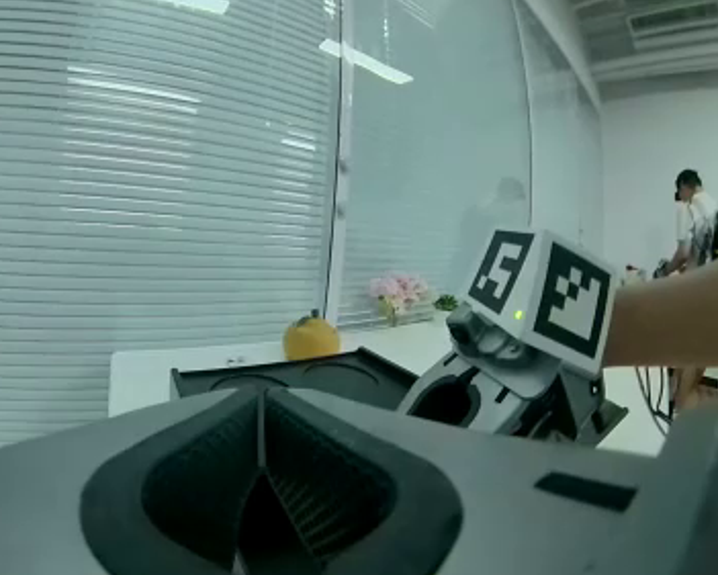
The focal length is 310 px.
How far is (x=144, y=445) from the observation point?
0.06 m

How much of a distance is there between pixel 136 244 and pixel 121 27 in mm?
389

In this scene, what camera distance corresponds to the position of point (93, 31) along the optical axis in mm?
266

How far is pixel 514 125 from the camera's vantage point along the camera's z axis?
122.3cm

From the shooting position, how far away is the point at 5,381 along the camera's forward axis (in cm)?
28.2

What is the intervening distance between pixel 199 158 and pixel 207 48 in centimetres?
21.7

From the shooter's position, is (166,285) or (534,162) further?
(534,162)

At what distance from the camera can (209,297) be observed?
0.50m

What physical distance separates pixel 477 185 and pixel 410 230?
0.39 m

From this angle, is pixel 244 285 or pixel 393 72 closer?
pixel 244 285

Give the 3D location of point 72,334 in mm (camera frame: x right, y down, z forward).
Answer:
(-441, 95, 353)

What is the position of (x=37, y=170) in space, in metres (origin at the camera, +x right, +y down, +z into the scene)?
(-0.464, -0.166, 0.270)

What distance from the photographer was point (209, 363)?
1.490ft

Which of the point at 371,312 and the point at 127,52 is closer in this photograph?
the point at 127,52

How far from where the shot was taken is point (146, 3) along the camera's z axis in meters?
0.31

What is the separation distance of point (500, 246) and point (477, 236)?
910 millimetres

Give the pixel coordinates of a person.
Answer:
(698,213)

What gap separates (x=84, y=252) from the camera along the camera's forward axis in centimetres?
34.6
